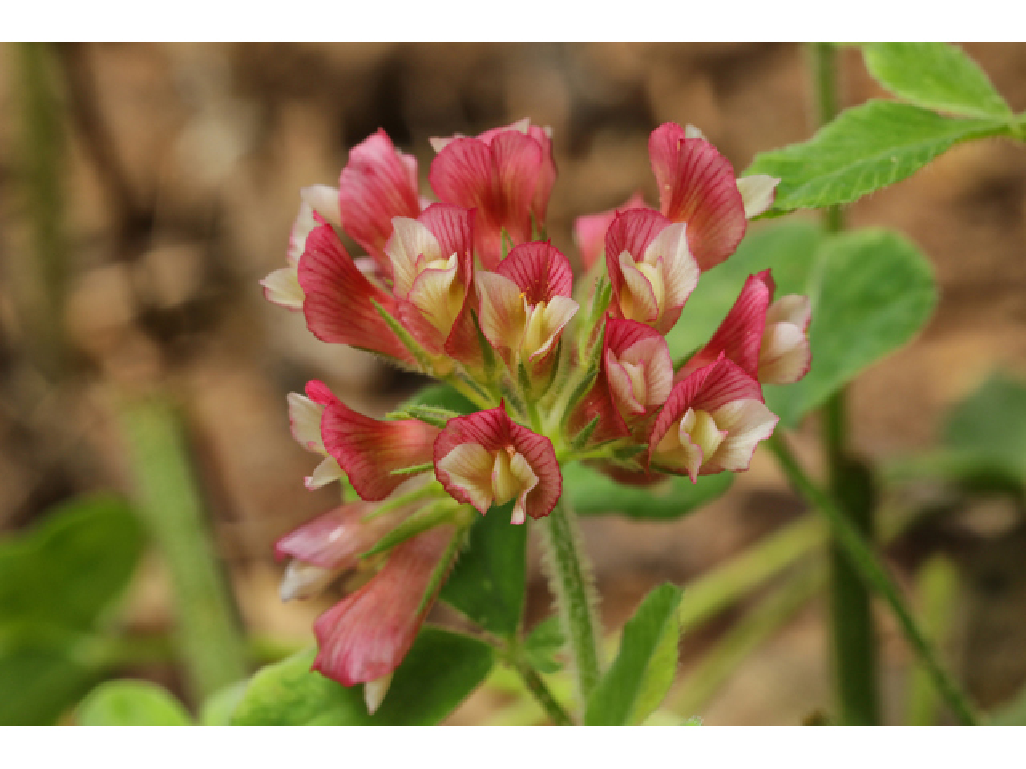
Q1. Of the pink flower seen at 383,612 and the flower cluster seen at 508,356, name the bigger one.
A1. the flower cluster

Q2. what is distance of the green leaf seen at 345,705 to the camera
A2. around 10.1 cm

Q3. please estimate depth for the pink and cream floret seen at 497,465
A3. around 8.6 cm

